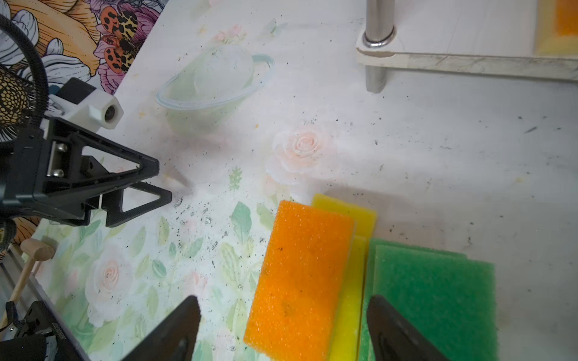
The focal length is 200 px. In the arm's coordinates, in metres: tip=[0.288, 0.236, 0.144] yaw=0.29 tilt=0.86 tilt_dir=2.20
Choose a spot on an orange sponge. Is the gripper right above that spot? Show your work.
Orange sponge: at (300, 265)
Where the gripper would land: (316, 289)
Offset right in the picture ~ -0.013 m
Offset up in the picture ~ 0.016 m
Picture right, in the arm's axes = (cos(yaw), sin(yaw)) = (cos(0.29), sin(0.29)) = (0.958, 0.286)
Picture up, in the arm's axes = (-sin(yaw), cos(yaw)) = (-0.286, 0.958)
Move = offset right * picture right + offset up * picture up = -0.013 * (0.958, 0.286) + 0.016 * (-0.286, 0.958) = (-0.017, 0.012) m
Goal = tip + move = (0.288, 0.236) + (-0.017, 0.012) = (0.271, 0.248) m
Distance to move = sqrt((-0.017)**2 + 0.012**2) = 0.021 m
Lined up (within 0.02 m)? 0.021 >= 0.02, so no
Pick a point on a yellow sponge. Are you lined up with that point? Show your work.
Yellow sponge: at (349, 282)
Where the gripper would land: (316, 289)
Offset right in the picture ~ 0.023 m
Offset up in the picture ~ 0.005 m
Picture right, in the arm's axes = (cos(yaw), sin(yaw)) = (cos(0.29), sin(0.29)) = (0.958, 0.286)
Picture up, in the arm's axes = (-sin(yaw), cos(yaw)) = (-0.286, 0.958)
Move = offset right * picture right + offset up * picture up = 0.023 * (0.958, 0.286) + 0.005 * (-0.286, 0.958) = (0.021, 0.011) m
Goal = tip + move = (0.288, 0.236) + (0.021, 0.011) = (0.309, 0.247) m
Distance to move = sqrt(0.021**2 + 0.011**2) = 0.024 m
Lined up (within 0.02 m)? 0.024 >= 0.02, so no
